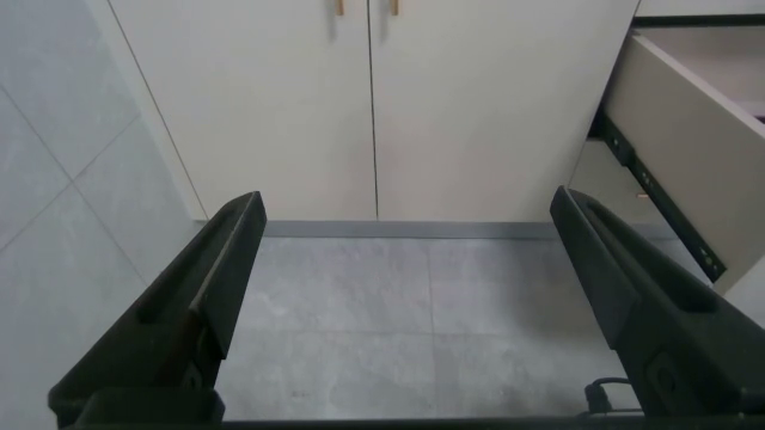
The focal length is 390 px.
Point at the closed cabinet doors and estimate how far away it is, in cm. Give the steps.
Pixel: (357, 108)
Opposite edges: (159, 109), (371, 109)
Span in the image = 371 - 159 = 212 px
Physical span: about 39.1 cm
Distance = focal length * physical span / span in the image = 390 * 39.1 / 212 = 71.9 cm
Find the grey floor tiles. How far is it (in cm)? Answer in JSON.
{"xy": [357, 312], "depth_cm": 85.2}
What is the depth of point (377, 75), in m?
0.654
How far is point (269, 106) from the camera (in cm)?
69.8
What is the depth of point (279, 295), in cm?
88.5
